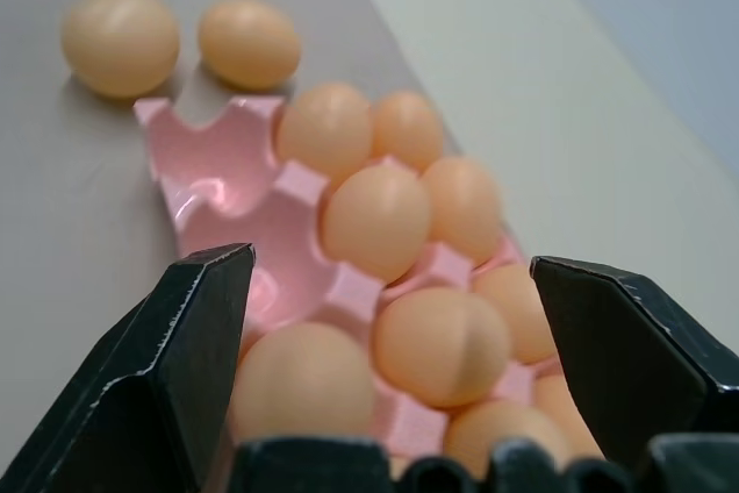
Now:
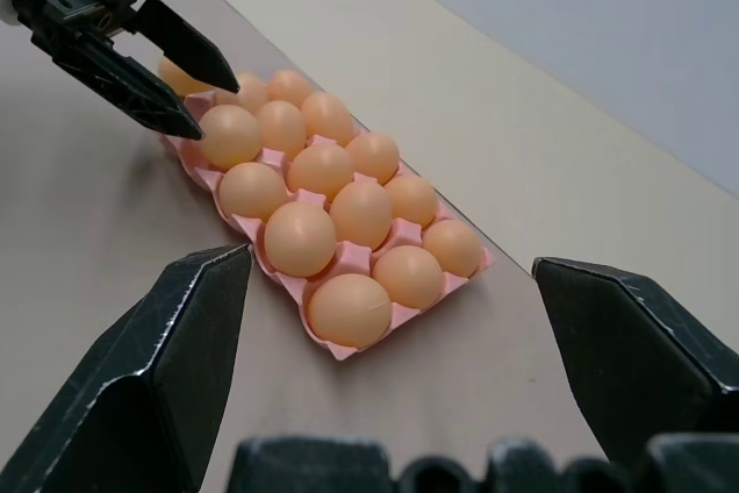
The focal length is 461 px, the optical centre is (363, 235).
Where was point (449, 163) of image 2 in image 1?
hidden
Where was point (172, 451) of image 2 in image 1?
on the gripper
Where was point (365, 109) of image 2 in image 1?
[494, 167]
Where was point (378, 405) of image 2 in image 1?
out of view
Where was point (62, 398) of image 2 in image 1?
on the gripper
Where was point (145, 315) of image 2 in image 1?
on the gripper
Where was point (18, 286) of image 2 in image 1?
out of view
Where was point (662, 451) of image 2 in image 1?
on the gripper
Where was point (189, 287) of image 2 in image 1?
on the gripper
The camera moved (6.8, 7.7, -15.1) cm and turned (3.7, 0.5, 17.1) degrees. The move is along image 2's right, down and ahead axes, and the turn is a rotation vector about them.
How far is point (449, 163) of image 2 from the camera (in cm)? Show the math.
Same point in image 1: hidden, so can't triangulate
Depth by eye ≈ 43.4 cm
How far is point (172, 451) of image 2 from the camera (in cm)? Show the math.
Same point in image 1: it moves with the camera, so can't triangulate
Depth by eye ≈ 6.2 cm
